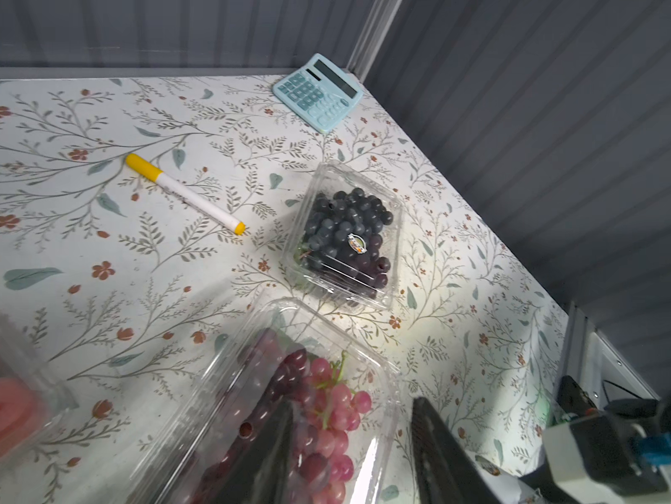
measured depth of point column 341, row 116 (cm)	52.7
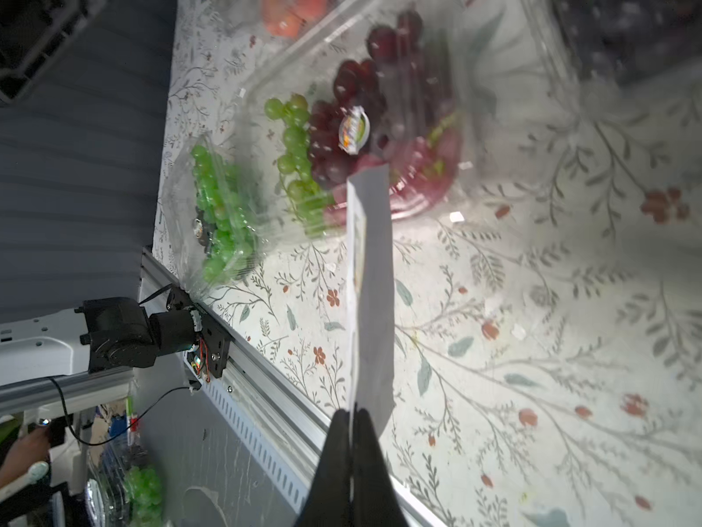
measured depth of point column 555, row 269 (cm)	18.6
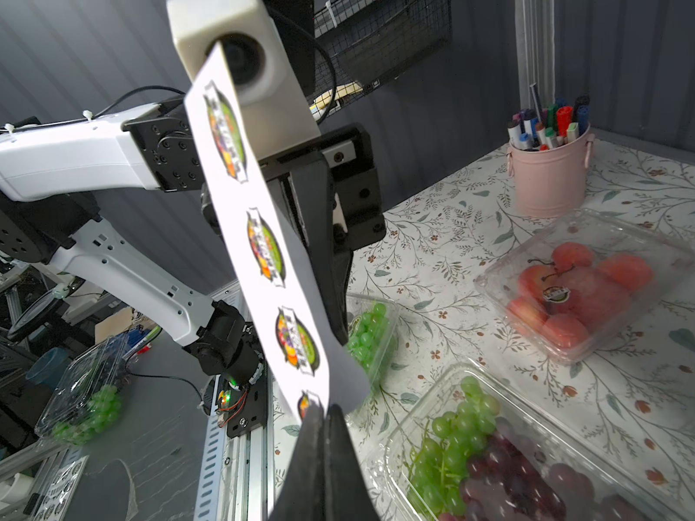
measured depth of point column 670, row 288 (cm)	35.4
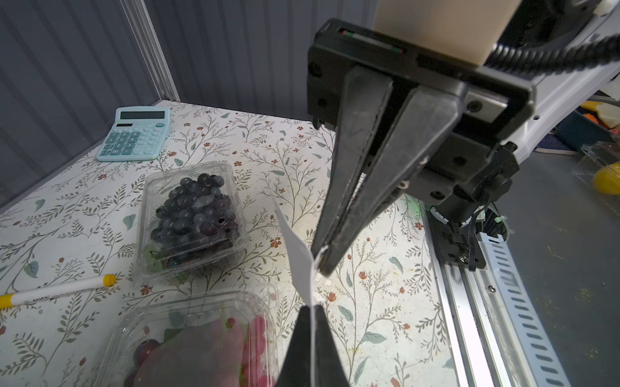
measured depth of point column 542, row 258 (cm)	35.8
